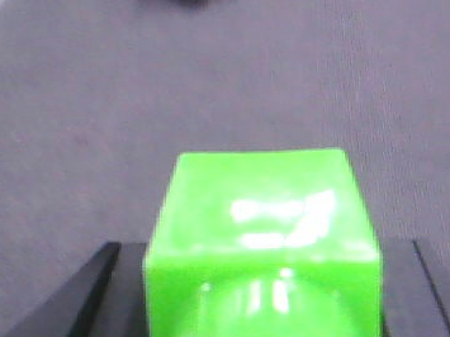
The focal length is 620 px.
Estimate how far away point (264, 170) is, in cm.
10.8
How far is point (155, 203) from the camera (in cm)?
38.2
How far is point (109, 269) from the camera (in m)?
0.106
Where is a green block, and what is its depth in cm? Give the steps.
Position in the image: (263, 264)
Edge pixels: (148, 295), (381, 292)
Size in the image = sqrt((381 - 148)^2 + (295 - 292)^2) = 233 px
Physical size ≈ 3.3 cm
Distance = focal length * physical size / size in the image = 620 * 3.3 / 233 = 8.8 cm
